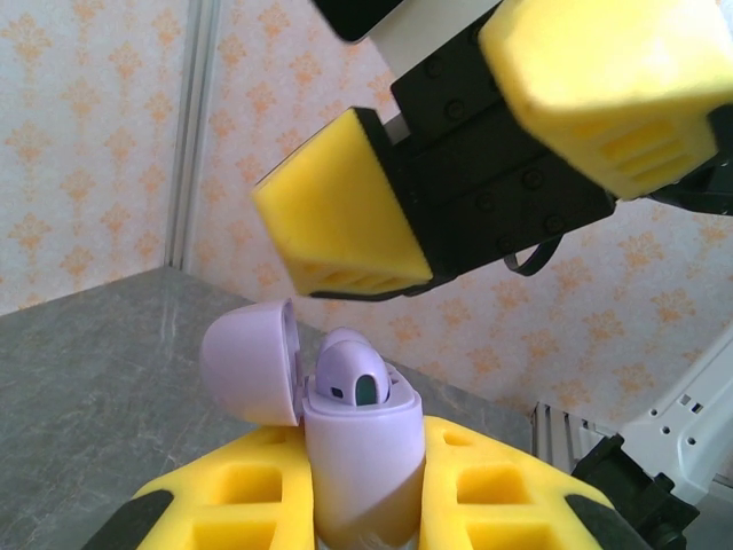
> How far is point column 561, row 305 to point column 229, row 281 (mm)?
601
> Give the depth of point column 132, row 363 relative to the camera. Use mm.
572
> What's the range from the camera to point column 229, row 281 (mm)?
887
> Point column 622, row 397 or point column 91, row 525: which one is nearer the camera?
point column 91, row 525
